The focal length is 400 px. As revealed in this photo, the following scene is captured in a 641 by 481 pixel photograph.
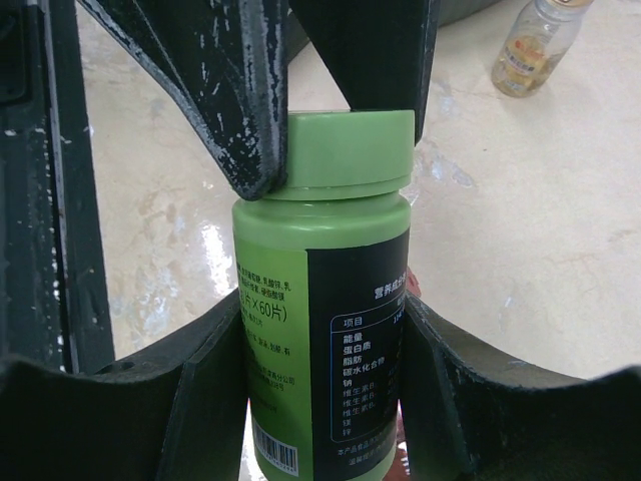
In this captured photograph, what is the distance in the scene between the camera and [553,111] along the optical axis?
37.2cm

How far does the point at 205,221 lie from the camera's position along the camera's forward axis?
354 millimetres

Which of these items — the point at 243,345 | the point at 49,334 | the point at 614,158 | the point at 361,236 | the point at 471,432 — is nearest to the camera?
the point at 471,432

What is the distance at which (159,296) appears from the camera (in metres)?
0.336

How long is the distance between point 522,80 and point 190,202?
32.2cm

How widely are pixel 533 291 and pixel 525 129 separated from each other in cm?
15.4

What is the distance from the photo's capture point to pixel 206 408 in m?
0.085

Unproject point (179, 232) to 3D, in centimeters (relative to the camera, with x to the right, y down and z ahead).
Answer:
(-13.3, -1.2, 35.2)

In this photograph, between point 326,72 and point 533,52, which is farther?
point 326,72

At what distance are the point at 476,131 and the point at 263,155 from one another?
13.44 inches

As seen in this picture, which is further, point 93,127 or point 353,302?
point 93,127

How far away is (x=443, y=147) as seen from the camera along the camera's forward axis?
36.5 centimetres

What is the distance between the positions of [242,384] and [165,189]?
29.2 centimetres

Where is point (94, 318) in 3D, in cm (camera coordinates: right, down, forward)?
(-20.0, 6.1, 33.4)

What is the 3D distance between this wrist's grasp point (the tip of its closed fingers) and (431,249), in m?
0.208

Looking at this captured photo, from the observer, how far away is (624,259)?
0.327 m

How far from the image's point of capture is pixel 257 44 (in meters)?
0.067

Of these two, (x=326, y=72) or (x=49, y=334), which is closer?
(x=49, y=334)

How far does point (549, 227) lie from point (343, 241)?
31.0cm

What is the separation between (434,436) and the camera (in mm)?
91

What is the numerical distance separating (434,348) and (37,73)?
1.641ft

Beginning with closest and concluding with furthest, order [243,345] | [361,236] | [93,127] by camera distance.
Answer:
[361,236] → [243,345] → [93,127]

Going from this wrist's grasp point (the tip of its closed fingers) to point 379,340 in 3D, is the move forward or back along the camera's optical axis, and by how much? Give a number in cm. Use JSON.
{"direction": "back", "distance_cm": 4.6}

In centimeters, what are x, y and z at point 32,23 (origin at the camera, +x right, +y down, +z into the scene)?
(-32.5, -24.4, 42.8)

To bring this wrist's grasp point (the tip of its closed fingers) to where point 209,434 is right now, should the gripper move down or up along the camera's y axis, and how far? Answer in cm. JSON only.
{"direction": "down", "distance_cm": 2.4}

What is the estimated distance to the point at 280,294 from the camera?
9.6 cm

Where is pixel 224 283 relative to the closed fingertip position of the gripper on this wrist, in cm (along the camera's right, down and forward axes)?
(-8.7, 1.3, 18.7)
